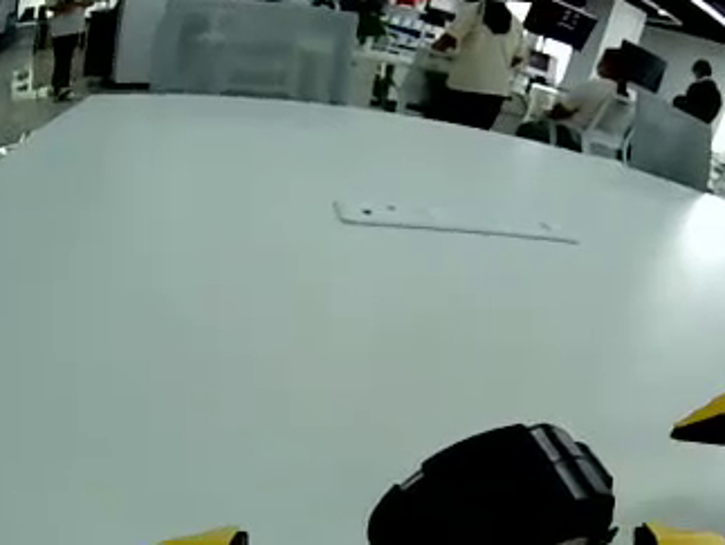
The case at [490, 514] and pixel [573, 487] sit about 26 millimeters from each other.
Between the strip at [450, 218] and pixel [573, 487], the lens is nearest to pixel [573, 487].
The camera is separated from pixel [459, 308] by 356 millimeters.
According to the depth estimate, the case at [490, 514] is 121 millimeters from the camera.
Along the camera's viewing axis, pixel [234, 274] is 346 millimeters out.
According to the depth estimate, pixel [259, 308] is 316 millimeters from the camera.
